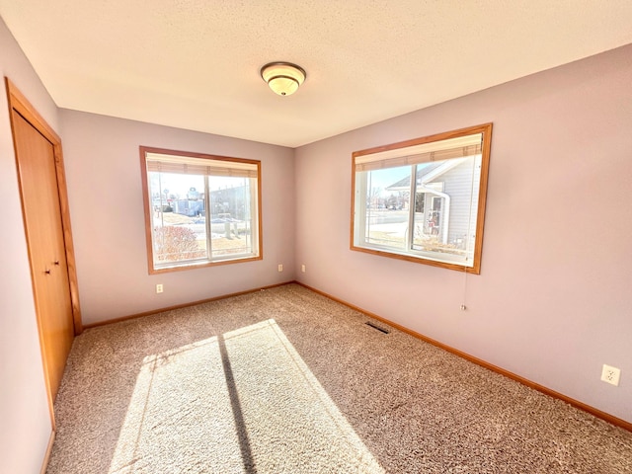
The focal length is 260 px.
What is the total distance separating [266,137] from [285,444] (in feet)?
11.2

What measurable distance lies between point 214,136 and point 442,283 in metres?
3.28

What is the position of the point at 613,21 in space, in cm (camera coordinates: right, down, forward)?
(154, -111, 135)

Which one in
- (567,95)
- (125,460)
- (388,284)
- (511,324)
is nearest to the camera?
(125,460)

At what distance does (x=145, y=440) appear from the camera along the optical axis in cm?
153

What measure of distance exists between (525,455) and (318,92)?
279 cm

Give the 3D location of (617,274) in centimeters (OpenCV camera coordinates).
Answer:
(188, 23, 162)

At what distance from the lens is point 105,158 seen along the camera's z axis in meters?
2.81

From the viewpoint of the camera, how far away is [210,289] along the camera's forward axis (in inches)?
145

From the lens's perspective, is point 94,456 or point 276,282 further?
point 276,282

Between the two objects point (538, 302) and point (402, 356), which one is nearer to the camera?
point (538, 302)

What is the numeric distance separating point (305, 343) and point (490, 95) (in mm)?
2718

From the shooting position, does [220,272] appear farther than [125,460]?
Yes

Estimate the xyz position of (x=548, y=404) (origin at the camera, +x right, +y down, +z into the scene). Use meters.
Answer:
(1.64, 1.18, 1.84)

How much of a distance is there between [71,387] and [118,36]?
2.43m

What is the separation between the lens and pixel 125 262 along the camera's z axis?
303 cm

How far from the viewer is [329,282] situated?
3.86 metres

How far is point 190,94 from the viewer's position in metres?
2.23

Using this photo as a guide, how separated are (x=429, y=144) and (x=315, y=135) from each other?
1.59 m

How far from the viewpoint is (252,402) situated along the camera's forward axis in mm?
1841

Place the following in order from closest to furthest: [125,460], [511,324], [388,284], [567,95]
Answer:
[125,460]
[567,95]
[511,324]
[388,284]

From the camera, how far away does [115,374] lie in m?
2.12

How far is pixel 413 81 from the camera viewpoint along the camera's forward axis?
2.00 metres
